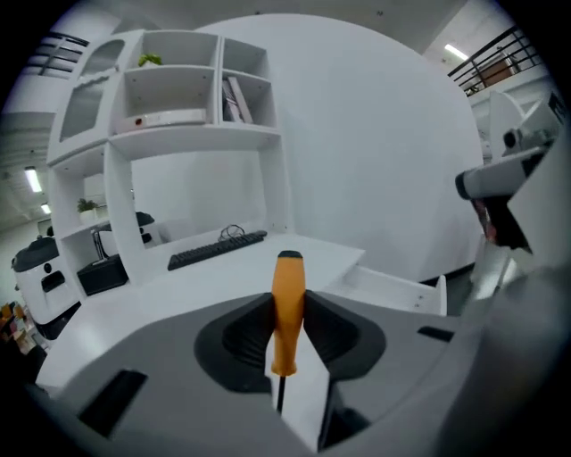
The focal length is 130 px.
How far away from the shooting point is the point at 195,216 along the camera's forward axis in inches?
35.12

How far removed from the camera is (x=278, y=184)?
2.087 ft

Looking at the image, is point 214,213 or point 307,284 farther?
point 214,213

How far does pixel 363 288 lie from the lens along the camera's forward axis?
382 mm

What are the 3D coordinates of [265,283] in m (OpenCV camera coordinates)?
(-0.050, 0.135, 0.317)

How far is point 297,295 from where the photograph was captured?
3.68 inches

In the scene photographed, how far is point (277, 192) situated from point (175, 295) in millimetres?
583

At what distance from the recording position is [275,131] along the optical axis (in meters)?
0.50

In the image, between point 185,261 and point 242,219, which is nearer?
point 185,261

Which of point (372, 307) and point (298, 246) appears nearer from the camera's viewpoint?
point (372, 307)

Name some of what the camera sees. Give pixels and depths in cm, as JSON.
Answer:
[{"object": "screwdriver", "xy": [288, 287], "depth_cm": 9.5}]

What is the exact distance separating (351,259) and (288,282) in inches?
13.56

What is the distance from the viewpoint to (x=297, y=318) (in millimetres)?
90

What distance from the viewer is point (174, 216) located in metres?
0.88

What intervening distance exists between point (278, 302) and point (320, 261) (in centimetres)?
32.9

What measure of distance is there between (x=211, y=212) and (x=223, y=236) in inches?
13.87

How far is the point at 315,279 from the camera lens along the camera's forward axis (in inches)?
12.22

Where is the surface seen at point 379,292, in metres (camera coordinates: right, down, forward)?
(0.286, 0.193, 0.339)
